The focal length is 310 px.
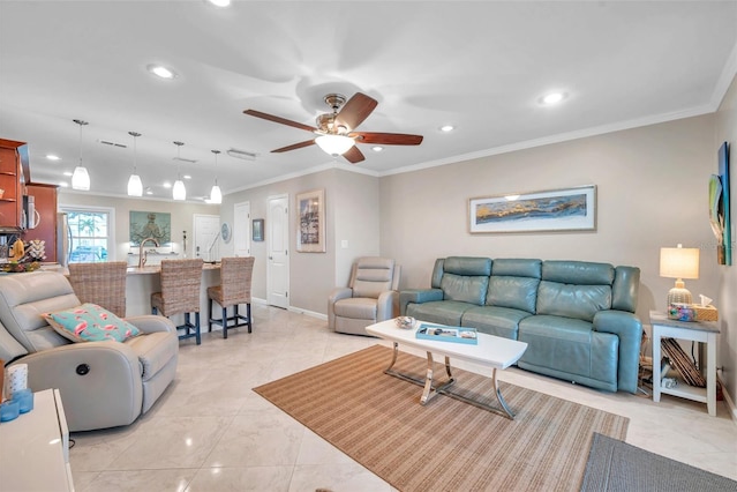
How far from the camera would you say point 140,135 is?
356 centimetres

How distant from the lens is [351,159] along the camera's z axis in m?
3.12

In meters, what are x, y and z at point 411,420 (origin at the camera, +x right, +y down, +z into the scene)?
(0.30, 1.22, 2.19)

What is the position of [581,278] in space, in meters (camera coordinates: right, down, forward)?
(2.19, 0.34, 3.22)

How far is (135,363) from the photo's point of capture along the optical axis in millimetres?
2070

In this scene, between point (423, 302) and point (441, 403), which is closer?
point (441, 403)

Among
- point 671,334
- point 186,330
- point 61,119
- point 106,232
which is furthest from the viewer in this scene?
point 106,232

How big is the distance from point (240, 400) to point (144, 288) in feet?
7.48

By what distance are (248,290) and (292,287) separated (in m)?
1.36

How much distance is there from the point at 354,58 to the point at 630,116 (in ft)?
9.09

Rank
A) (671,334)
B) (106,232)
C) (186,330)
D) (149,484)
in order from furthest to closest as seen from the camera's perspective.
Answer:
(106,232) > (186,330) > (671,334) > (149,484)

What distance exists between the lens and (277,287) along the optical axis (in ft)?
19.3

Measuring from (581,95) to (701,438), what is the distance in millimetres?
2542

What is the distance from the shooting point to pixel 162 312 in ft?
11.9

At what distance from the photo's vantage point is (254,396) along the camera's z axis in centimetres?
253

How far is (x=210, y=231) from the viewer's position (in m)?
9.03

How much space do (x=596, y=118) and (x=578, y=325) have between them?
6.56 ft

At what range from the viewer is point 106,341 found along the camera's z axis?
6.92 feet

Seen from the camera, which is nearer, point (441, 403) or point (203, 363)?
point (441, 403)

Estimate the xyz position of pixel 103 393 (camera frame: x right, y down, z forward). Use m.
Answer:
(-1.67, 0.93, 1.97)

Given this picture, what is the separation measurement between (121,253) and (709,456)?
995 cm

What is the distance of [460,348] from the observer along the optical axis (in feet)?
7.50
